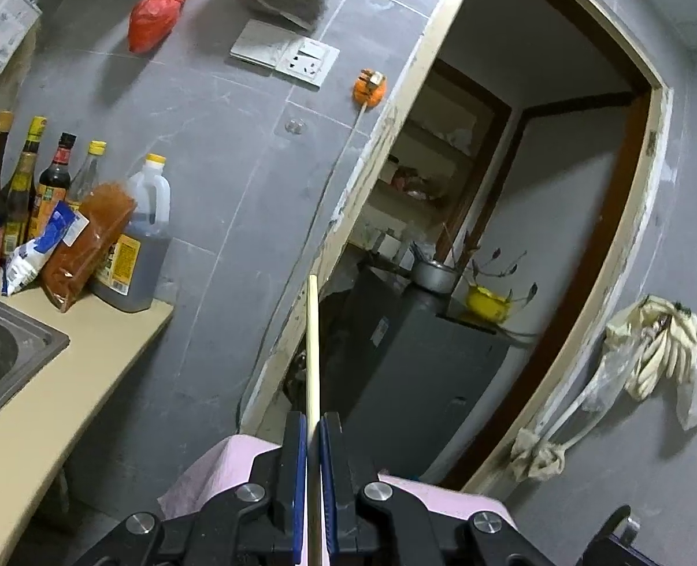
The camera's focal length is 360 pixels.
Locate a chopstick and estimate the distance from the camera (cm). [313, 391], 13.1 cm
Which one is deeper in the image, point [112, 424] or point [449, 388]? It would be point [449, 388].
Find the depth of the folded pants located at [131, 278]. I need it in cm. I can't see the folded pants here.
